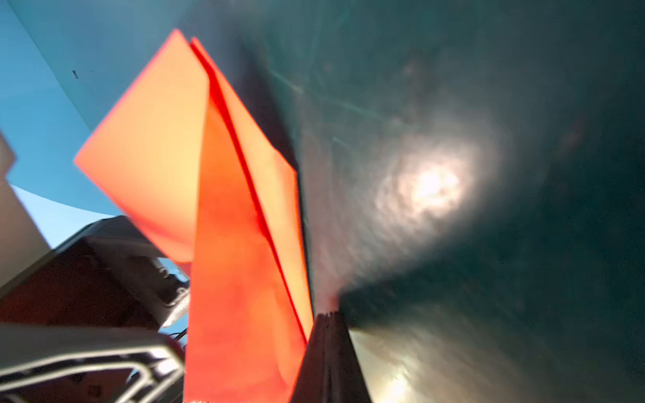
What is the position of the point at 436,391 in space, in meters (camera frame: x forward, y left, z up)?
(0.073, -0.030, -0.046)

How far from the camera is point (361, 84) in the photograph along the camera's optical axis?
0.133 feet

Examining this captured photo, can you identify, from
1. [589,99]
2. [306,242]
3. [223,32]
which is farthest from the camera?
[306,242]

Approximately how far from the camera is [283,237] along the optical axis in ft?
0.275

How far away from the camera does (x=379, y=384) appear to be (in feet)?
0.321

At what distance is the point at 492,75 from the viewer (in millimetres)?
28

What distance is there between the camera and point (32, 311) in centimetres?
12.1

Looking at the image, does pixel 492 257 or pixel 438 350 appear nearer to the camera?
pixel 492 257

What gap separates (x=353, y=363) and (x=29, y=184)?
2.555 ft

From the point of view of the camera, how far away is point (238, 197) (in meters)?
0.080

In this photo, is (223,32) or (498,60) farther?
(223,32)

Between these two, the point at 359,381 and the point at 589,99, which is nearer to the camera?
the point at 589,99

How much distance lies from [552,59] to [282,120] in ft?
0.155

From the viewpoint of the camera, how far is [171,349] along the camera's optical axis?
10.8 cm

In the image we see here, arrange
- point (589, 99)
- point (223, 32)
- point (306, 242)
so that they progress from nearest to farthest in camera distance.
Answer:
1. point (589, 99)
2. point (223, 32)
3. point (306, 242)

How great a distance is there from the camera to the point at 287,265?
0.093 m

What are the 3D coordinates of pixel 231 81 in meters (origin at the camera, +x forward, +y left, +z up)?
(0.065, 0.023, 0.029)

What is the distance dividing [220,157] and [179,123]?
16 mm

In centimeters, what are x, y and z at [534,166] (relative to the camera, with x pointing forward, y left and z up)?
(3.0, -2.5, 0.4)

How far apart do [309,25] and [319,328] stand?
0.078 metres

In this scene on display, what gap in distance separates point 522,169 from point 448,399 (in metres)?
0.064

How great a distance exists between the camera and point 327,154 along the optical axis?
54 mm
